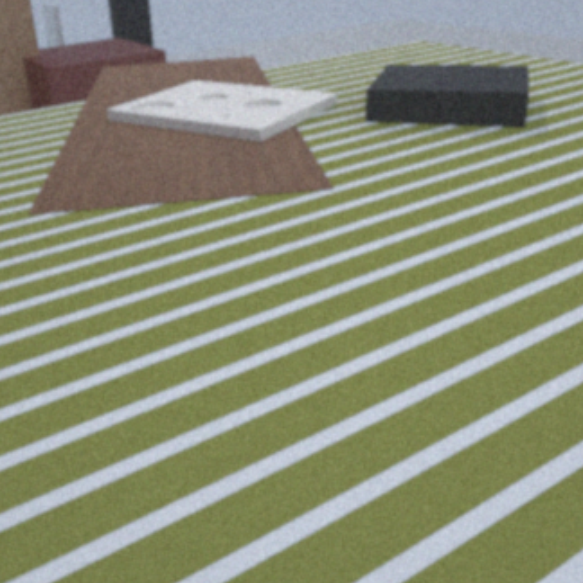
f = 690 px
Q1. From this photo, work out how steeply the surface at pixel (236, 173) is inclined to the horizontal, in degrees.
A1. 0°.

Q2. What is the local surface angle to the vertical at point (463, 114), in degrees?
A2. 0°.

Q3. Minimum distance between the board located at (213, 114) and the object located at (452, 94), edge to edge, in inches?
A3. 1.6 in.

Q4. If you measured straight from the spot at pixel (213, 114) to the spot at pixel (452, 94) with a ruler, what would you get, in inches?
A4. 8.5 in.

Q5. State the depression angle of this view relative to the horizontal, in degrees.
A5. 29°.

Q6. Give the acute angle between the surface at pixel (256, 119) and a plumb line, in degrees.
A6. 89°.

